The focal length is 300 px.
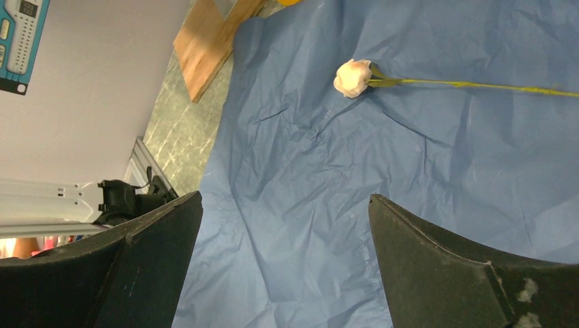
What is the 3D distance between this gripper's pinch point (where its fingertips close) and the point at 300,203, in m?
0.268

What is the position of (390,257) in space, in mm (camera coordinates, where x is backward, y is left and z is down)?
(-115, -37, 37)

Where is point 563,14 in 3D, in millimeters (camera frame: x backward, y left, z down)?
(-247, -226, -124)

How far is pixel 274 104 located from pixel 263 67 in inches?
2.43

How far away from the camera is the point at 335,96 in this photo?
1.290 feet

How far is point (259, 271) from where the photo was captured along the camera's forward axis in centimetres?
45.3

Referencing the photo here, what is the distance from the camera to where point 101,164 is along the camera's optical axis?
33.00 inches

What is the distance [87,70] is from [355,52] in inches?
26.20

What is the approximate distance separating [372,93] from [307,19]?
0.442 feet

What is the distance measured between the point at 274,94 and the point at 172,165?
0.383m

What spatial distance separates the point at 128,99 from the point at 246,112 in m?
0.500

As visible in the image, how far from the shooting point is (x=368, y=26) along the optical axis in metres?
0.373

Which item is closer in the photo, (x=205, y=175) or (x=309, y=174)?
(x=309, y=174)

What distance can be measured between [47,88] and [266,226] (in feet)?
2.075

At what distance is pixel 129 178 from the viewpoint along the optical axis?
864mm

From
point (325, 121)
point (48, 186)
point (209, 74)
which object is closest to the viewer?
point (325, 121)

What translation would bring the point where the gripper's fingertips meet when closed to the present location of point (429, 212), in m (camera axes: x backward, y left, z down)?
(-0.148, -0.141, 0.031)

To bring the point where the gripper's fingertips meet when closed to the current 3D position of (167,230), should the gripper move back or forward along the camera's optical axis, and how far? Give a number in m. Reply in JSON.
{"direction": "back", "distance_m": 0.039}

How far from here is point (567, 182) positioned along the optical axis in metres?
0.232

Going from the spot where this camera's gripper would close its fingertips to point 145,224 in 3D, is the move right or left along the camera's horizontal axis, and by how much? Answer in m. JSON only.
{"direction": "left", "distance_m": 0.045}

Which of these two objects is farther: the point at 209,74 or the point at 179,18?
the point at 179,18

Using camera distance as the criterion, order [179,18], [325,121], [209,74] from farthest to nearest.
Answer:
[179,18], [209,74], [325,121]

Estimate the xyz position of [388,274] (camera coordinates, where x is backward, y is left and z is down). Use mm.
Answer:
(-118, -38, 45)

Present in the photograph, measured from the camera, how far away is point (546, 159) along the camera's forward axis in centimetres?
24.2

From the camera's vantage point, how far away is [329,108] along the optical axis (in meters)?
0.397

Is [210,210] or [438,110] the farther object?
[210,210]

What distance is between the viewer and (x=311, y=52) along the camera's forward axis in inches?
15.40
